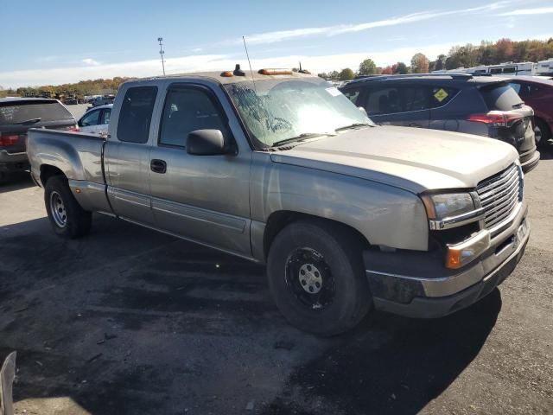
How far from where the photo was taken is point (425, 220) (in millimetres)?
2754

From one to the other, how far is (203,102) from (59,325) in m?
2.25

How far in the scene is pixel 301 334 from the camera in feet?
11.5

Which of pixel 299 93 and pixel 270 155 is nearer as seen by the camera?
pixel 270 155

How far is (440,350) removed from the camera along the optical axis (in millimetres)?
3195

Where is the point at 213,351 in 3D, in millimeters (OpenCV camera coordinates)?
(-453, 1041, 3371)

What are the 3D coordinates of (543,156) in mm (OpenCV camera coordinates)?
(5630, -1082, 9805)

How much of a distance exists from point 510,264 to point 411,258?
0.89 meters

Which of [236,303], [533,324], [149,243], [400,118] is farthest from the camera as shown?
[400,118]

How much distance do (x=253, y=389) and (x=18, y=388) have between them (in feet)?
5.18

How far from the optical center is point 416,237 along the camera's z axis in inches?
110

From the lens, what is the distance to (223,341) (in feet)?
11.5

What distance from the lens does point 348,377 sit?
2979mm

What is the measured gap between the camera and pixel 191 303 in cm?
414

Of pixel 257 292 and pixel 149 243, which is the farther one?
pixel 149 243

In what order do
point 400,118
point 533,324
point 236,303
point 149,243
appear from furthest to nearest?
1. point 400,118
2. point 149,243
3. point 236,303
4. point 533,324

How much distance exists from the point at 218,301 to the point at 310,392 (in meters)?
1.52

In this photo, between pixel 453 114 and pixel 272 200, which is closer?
pixel 272 200

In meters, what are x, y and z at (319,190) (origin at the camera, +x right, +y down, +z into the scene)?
(0.29, -0.11, 3.13)

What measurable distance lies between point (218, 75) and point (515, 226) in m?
2.71

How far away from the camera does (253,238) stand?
373 centimetres

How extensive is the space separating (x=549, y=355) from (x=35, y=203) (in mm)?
8187

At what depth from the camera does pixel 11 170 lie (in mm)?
9555
